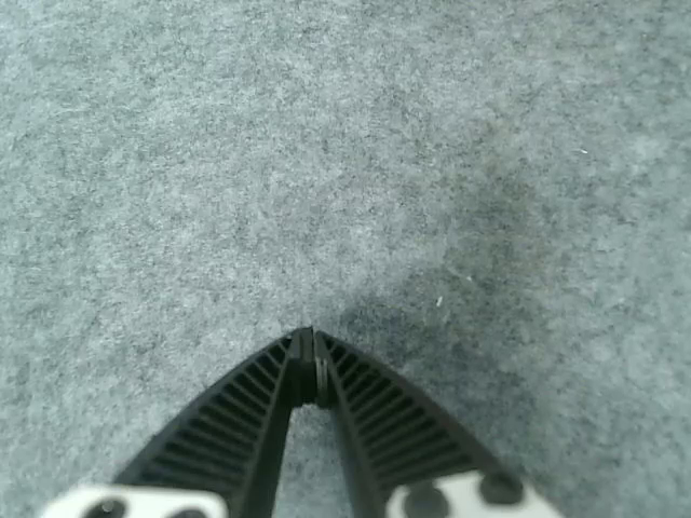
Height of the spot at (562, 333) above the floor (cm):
0.0
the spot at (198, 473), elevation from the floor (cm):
7.3
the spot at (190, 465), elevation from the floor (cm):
7.3
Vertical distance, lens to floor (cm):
16.0
